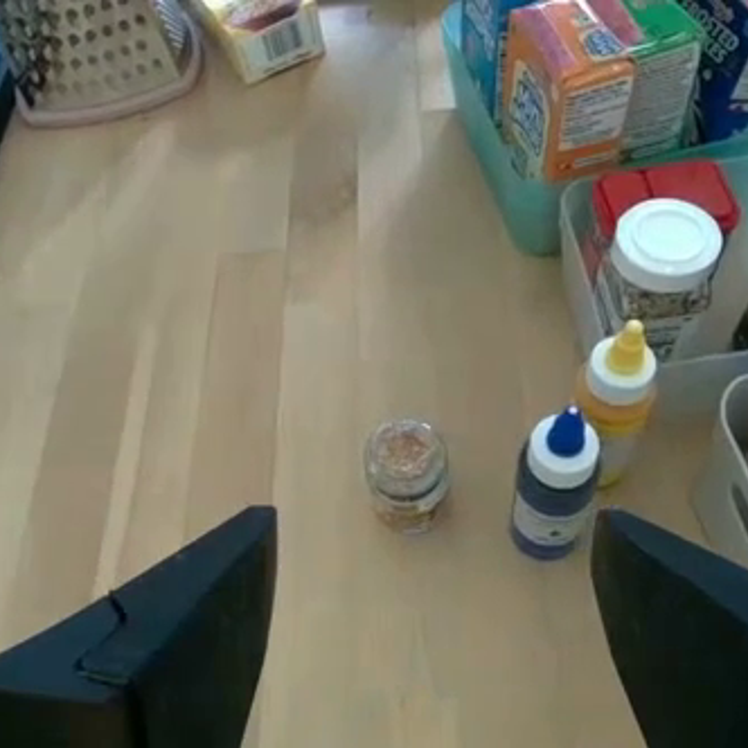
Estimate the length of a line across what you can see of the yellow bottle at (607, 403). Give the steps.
Actual size ≈ 3.2 cm
Edges: (575, 403), (652, 403)
Size in pixels = 652 − 575 = 77 px
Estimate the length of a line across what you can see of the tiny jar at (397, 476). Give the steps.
Actual size ≈ 3.8 cm
Edges: (366, 476), (447, 476)
Size in pixels = 447 − 366 = 81 px
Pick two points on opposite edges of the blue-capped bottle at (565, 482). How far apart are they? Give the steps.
Actual size ≈ 3.2 cm
Edges: (518, 477), (596, 486)
Size in pixels = √((596 − 518)² + (486 − 477)²) = 79 px
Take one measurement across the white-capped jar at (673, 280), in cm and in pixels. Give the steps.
Actual size ≈ 5.1 cm
Edges: (607, 256), (710, 294)
Size in pixels = √((710 − 607)² + (294 − 256)²) = 110 px
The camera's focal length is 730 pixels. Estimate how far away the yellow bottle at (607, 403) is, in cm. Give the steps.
Distance from the camera = focal length × actual size / size in pixels = 730 × 3.2 / 77 = 30.3 cm
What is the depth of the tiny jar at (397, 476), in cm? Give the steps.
Distance from the camera = focal length × actual size / size in pixels = 730 × 3.8 / 81 = 34.2 cm
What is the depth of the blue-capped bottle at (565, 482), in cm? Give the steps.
Distance from the camera = focal length × actual size / size in pixels = 730 × 3.2 / 79 = 29.6 cm
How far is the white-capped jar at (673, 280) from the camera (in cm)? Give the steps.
Distance from the camera = focal length × actual size / size in pixels = 730 × 5.1 / 110 = 33.8 cm
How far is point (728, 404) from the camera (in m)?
0.311
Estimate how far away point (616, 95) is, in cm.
36.7
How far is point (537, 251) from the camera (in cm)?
45.6
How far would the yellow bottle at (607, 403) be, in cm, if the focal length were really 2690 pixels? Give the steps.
Distance from the camera = focal length × actual size / size in pixels = 2690 × 3.2 / 77 = 111.8 cm
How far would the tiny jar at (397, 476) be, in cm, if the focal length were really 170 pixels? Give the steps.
Distance from the camera = focal length × actual size / size in pixels = 170 × 3.8 / 81 = 8.0 cm
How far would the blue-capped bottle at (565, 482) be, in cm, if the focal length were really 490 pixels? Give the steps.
Distance from the camera = focal length × actual size / size in pixels = 490 × 3.2 / 79 = 19.8 cm
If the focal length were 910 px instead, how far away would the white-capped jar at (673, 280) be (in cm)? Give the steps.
Distance from the camera = focal length × actual size / size in pixels = 910 × 5.1 / 110 = 42.2 cm
